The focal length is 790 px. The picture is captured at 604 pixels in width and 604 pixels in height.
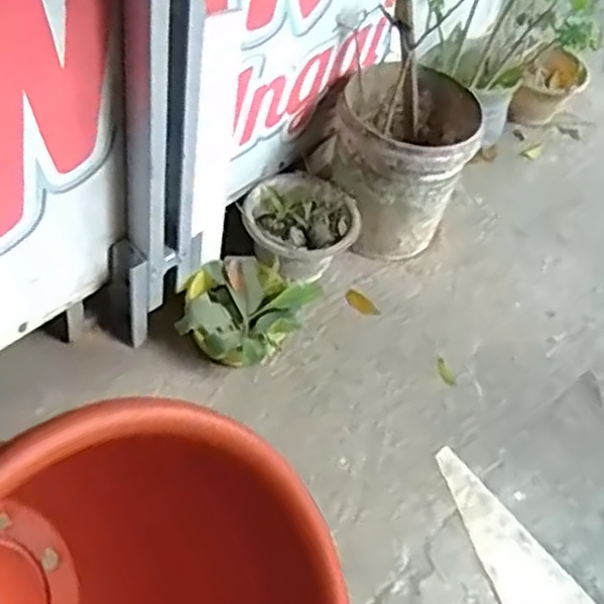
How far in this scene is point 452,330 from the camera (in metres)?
1.77

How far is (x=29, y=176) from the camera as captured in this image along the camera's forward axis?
117.6 cm

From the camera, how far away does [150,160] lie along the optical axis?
4.305ft

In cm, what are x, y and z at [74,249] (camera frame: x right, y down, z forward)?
(-40.2, -9.0, 136.8)

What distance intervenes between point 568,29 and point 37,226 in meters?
1.35

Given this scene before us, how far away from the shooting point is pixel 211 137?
1488mm

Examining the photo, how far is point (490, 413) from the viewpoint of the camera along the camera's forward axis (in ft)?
5.47

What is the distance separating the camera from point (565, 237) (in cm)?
198.2

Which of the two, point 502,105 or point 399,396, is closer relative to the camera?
point 399,396

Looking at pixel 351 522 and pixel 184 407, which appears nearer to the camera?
pixel 184 407

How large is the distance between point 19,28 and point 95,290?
24.00 inches

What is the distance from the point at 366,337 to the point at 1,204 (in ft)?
2.77

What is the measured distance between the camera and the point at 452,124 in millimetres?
1776

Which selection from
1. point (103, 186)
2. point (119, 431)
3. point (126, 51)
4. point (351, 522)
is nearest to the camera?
point (119, 431)

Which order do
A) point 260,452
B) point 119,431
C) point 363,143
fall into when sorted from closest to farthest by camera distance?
point 119,431, point 260,452, point 363,143

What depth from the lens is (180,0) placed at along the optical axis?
1088 mm

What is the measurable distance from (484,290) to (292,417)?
1.781 feet

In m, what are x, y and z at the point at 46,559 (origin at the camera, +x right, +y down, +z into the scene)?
(-0.180, 0.179, 0.572)

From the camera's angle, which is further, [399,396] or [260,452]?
[399,396]

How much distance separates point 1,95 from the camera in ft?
3.45

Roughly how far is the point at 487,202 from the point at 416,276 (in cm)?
32.4

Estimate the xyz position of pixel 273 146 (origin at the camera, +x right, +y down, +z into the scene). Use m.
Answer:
(-0.060, -0.335, 1.696)

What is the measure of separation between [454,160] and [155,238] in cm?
63.3
